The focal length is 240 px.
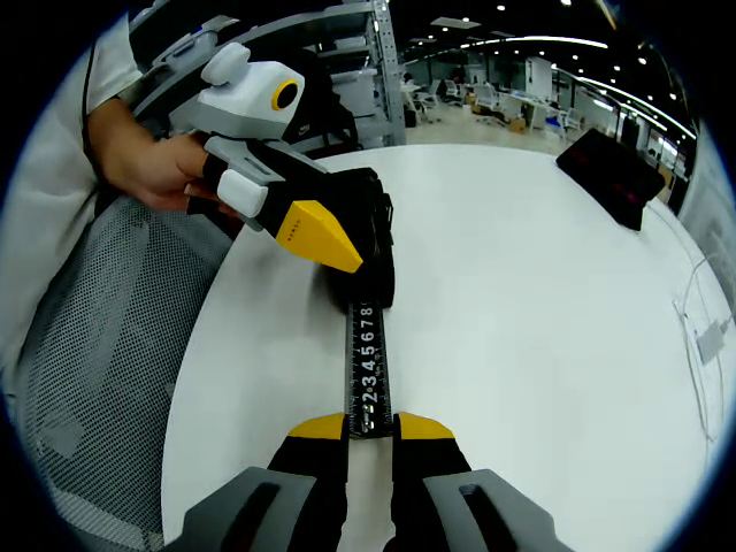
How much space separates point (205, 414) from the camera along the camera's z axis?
137 mm

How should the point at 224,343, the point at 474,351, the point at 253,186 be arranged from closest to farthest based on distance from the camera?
1. the point at 253,186
2. the point at 474,351
3. the point at 224,343

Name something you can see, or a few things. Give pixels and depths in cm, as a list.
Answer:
- blade [368,358]: 13.3 cm

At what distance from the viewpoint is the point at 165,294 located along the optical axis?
0.196 metres

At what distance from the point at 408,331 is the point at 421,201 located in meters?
0.173

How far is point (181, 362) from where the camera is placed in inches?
7.61

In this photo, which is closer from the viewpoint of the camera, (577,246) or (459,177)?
(577,246)

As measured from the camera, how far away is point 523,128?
2.492 meters

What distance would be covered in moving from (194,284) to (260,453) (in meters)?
0.213

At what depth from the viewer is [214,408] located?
0.141 meters

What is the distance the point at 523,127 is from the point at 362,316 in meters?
4.115

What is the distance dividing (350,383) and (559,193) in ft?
1.267

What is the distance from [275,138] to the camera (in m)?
0.175

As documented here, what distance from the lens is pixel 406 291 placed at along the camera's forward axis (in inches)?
7.43

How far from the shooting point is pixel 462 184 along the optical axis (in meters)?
0.291

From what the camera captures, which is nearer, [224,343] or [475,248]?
[224,343]

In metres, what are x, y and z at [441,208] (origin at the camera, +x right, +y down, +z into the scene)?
(0.079, -0.095, 0.256)

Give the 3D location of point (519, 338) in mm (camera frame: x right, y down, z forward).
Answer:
(105, 33, 148)
